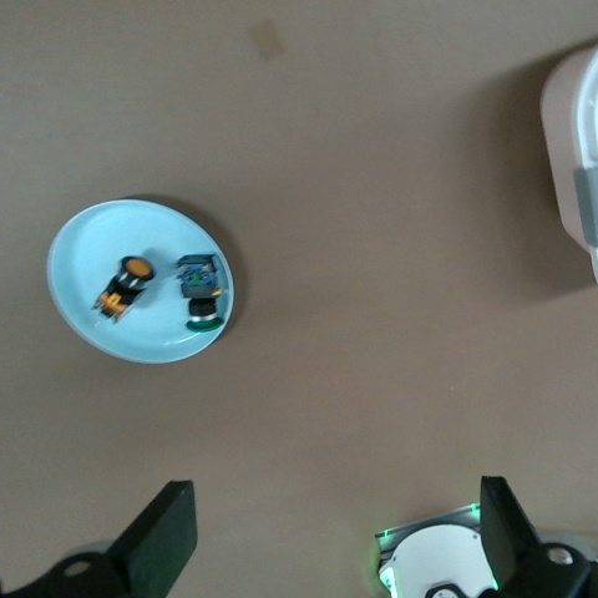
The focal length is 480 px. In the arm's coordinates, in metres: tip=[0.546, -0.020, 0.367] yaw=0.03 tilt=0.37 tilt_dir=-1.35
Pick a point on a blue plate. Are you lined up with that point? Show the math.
Blue plate: pixel (116, 229)
Spot straight below the gripper: (333, 207)
Gap right in the picture ≈ -0.223 m
Gap up in the picture ≈ -0.013 m
Picture right, in the arm's axes = (cos(yaw), sin(yaw)) = (cos(0.03), sin(0.03)) = (1.000, 0.030)
Picture up, in the arm's axes = (-sin(yaw), cos(yaw)) = (-0.030, 1.000)
Move = gap right × picture right + gap up × picture up = -0.223 × (1.000, 0.030) + (-0.013) × (-0.030, 1.000) = (-0.223, -0.020) m
Goal = tip + move = (0.546, -0.020) + (-0.223, -0.020) = (0.323, -0.040) m
Length of the move = √((-0.223)² + (-0.020)²) = 0.224 m
Lined up (within 0.02 m)? 0.224 ≥ 0.02, so no
